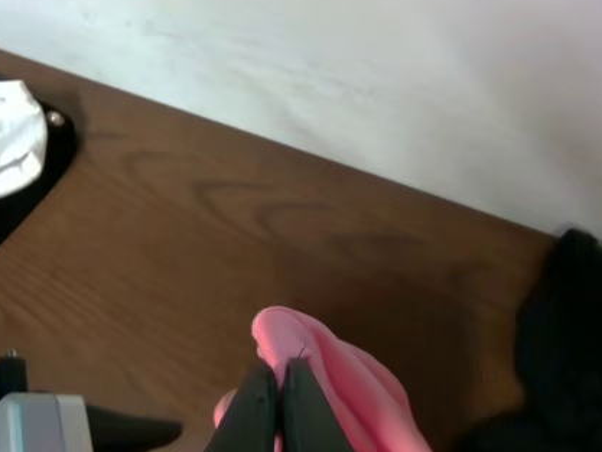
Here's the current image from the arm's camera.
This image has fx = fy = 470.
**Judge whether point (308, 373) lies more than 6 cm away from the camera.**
Yes

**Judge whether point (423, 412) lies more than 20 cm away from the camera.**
Yes

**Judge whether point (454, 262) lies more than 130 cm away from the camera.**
No

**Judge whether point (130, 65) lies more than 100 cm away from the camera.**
No

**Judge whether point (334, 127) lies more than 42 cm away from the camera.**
Yes

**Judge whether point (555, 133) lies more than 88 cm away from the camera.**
No

